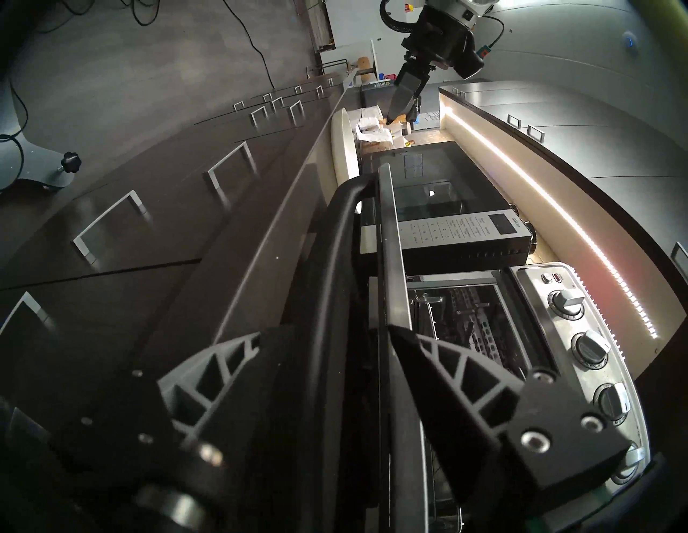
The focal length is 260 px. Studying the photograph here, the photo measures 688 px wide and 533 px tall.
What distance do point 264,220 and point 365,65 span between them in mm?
5050

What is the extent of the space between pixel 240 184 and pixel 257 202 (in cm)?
9.9

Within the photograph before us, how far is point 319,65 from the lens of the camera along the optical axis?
4.189m

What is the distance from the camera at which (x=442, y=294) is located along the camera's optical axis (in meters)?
0.390

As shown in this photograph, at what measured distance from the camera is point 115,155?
80.1cm

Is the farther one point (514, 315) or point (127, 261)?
point (514, 315)

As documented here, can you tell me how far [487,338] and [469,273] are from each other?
0.103 meters

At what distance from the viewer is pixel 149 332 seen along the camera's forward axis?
0.411 feet

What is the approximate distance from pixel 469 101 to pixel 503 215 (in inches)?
52.69

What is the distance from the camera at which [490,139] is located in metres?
1.204

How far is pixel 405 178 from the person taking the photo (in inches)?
25.24

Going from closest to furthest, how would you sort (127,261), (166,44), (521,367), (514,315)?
(127,261) → (521,367) → (514,315) → (166,44)

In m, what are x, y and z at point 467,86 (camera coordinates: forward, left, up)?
(1.805, -0.968, 1.331)

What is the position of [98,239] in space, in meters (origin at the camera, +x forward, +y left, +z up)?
(0.251, 0.271, 0.023)

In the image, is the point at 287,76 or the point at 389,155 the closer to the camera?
the point at 389,155

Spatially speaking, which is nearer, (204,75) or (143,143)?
(143,143)

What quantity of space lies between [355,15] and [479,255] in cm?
531.6

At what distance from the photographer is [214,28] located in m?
1.401

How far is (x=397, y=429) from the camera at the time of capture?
0.329 ft

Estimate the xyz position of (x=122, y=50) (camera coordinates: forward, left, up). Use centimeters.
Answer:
(77.0, 87.9, 84.1)

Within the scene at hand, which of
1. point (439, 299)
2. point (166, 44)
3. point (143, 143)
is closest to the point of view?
point (439, 299)

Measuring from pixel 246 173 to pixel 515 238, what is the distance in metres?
0.413

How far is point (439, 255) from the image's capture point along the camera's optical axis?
0.429m
